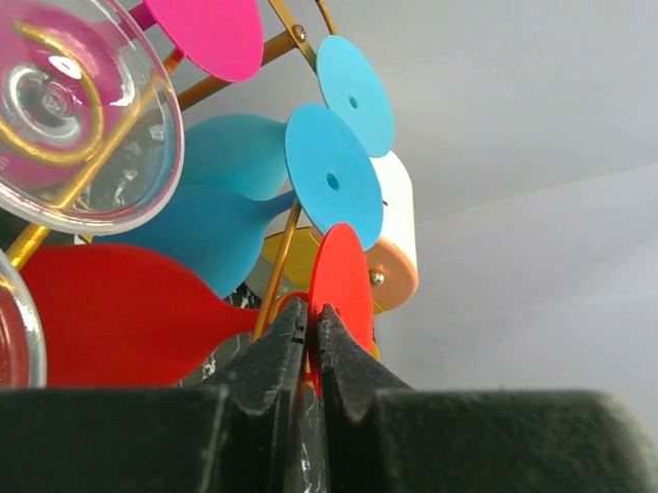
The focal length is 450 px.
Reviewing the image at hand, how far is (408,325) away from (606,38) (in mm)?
689

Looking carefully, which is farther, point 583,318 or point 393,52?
point 583,318

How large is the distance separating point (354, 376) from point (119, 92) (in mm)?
99

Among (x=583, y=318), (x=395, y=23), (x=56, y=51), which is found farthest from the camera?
(x=583, y=318)

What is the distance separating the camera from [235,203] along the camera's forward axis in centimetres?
23.7

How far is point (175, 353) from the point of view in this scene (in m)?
0.167

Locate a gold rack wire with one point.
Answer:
[276, 269]

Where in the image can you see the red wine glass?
[125,308]

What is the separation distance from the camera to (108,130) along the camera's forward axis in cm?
11.6

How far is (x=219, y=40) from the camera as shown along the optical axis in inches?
6.45

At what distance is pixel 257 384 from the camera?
7.5 centimetres

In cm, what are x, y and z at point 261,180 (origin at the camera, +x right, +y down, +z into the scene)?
(-4.3, -4.3, 28.6)

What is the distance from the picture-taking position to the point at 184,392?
1.29 inches

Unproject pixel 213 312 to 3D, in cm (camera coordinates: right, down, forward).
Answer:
(-4.5, 2.6, 17.2)

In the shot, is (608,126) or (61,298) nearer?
(61,298)

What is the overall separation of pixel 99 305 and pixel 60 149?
0.247ft

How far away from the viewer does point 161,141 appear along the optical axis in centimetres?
12.6

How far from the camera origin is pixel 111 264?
0.166 metres

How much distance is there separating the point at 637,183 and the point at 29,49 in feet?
3.374
